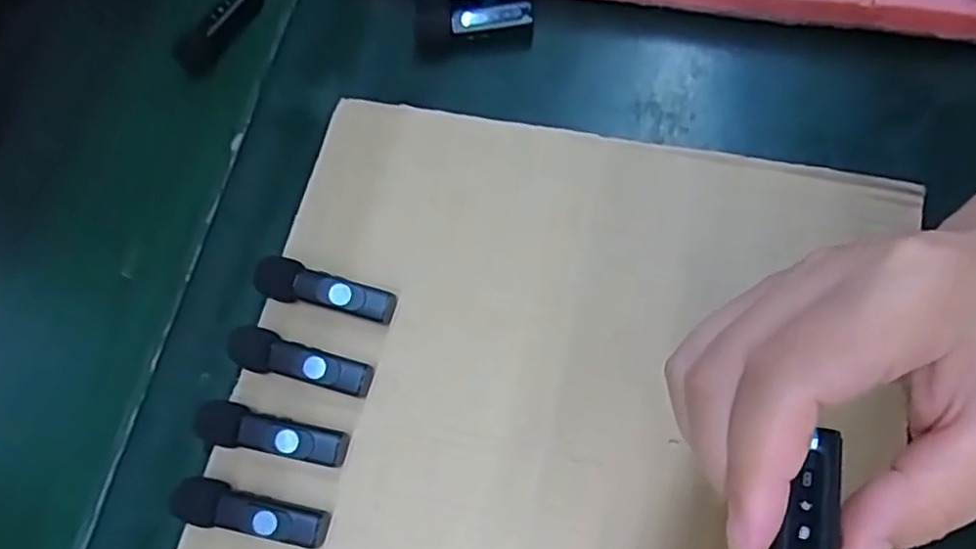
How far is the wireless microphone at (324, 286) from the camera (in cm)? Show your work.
Edge pixels: (255, 271), (395, 309)
Real span parallel to the image plane: about 6.7 cm
Apparent span = sqrt((395 - 255)^2 + (309 - 271)^2) = 145 px
Focal length: about 660 px
Distance from the camera = focal length * real span / apparent span = 660 * 6.7 / 145 = 30.5 cm
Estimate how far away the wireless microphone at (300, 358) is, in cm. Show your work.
Edge pixels: (228, 341), (371, 383)
Real span parallel to the image plane: about 6.7 cm
Apparent span = sqrt((371 - 228)^2 + (383 - 341)^2) = 149 px
Distance from the camera = focal length * real span / apparent span = 660 * 6.7 / 149 = 29.7 cm
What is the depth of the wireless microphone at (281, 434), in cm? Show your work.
Edge pixels: (195, 419), (347, 447)
Real span parallel to the image plane: about 6.8 cm
Apparent span = sqrt((347 - 195)^2 + (447 - 419)^2) = 155 px
Distance from the camera = focal length * real span / apparent span = 660 * 6.8 / 155 = 29.0 cm
